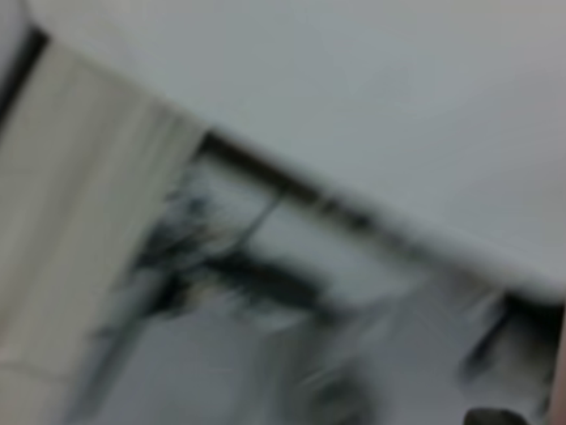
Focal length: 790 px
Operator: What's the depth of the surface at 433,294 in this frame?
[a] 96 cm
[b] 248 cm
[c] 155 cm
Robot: b
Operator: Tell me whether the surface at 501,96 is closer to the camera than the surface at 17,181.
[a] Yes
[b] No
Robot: a
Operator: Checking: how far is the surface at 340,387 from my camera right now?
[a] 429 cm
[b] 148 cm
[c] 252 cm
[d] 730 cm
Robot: c
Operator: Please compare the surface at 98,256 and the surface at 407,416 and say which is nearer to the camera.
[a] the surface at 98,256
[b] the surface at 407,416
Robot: a
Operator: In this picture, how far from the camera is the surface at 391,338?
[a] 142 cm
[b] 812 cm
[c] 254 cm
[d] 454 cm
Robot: c
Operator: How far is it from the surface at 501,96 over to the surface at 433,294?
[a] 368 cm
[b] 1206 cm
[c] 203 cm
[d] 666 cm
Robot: c
